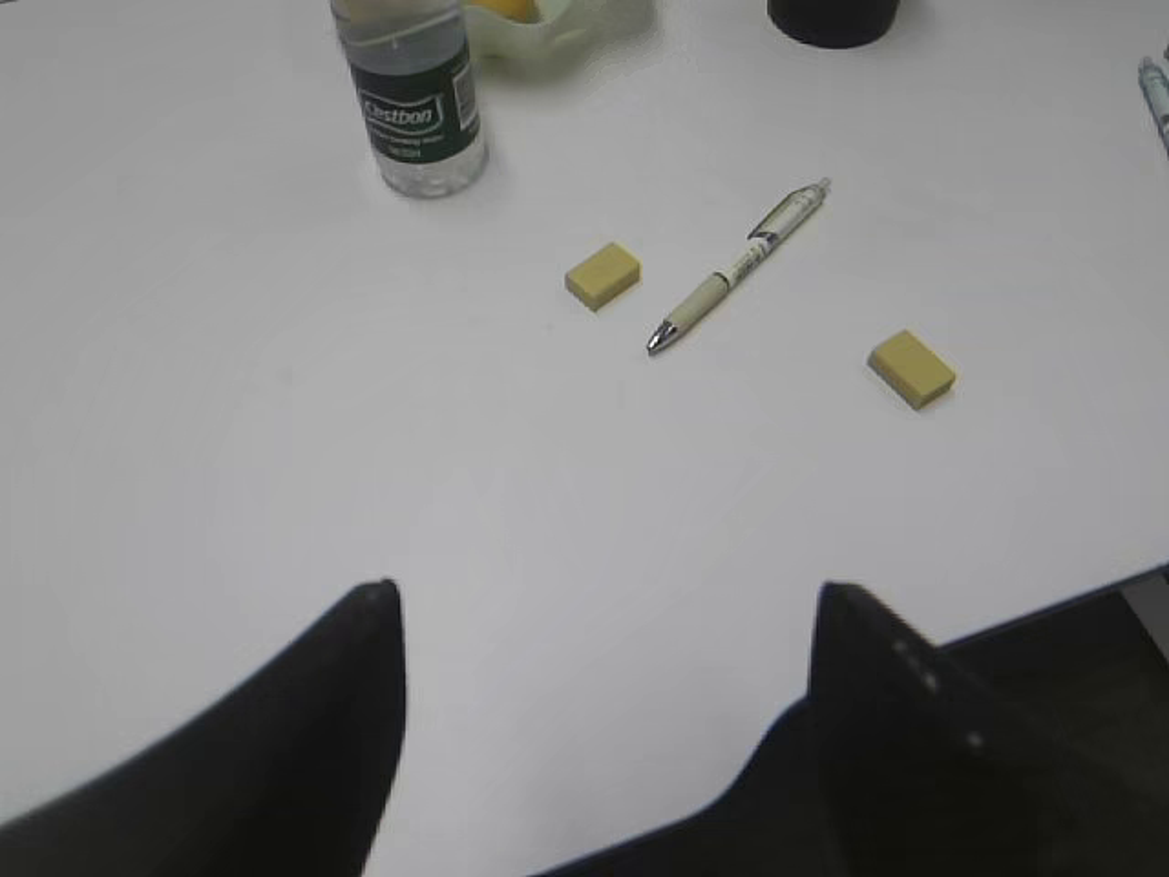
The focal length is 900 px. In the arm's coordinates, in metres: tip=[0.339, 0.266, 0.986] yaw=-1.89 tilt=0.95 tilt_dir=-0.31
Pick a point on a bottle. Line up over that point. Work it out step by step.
Bottle: at (415, 94)
Going straight down, the gripper lands at: (595, 858)
Gap right in the picture ≈ -0.086 m
Gap up in the picture ≈ 0.315 m
Picture right, in the arm's axes = (cos(yaw), sin(yaw)) = (cos(-1.89), sin(-1.89)) = (-0.314, -0.949)
Picture up, in the arm's axes = (-sin(yaw), cos(yaw)) = (0.949, -0.314)
Move = gap right × picture right + gap up × picture up = -0.086 × (-0.314, -0.949) + 0.315 × (0.949, -0.314) = (0.326, -0.017) m
Target = tip + move = (0.339, 0.266) + (0.326, -0.017) = (0.665, 0.249) m
Distance to move = √(0.326² + (-0.017)²) = 0.326 m
Already lined up (within 0.02 m)? 0.326 ≥ 0.02, so no
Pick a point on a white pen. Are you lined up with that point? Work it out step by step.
White pen: at (735, 269)
Going straight down, the gripper lands at: (595, 858)
Gap right in the picture ≈ 0.068 m
Gap up in the picture ≈ 0.259 m
Picture right, in the arm's axes = (cos(yaw), sin(yaw)) = (cos(-1.89), sin(-1.89)) = (-0.314, -0.949)
Picture up, in the arm's axes = (-sin(yaw), cos(yaw)) = (0.949, -0.314)
Move = gap right × picture right + gap up × picture up = 0.068 × (-0.314, -0.949) + 0.259 × (0.949, -0.314) = (0.224, -0.146) m
Target = tip + move = (0.339, 0.266) + (0.224, -0.146) = (0.563, 0.120) m
Distance to move = √(0.224² + (-0.146)²) = 0.267 m
Lined up (within 0.02 m)? 0.267 ≥ 0.02, so no
